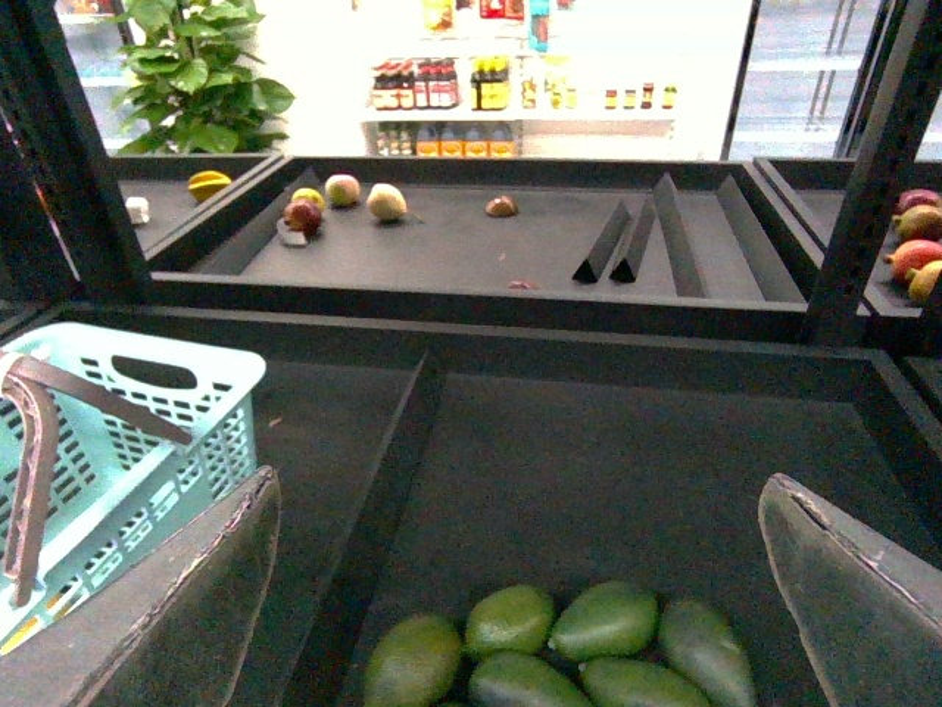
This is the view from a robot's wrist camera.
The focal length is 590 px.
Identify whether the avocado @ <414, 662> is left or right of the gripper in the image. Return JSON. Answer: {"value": "left"}
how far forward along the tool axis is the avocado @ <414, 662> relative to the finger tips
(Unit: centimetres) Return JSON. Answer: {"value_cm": 20.2}
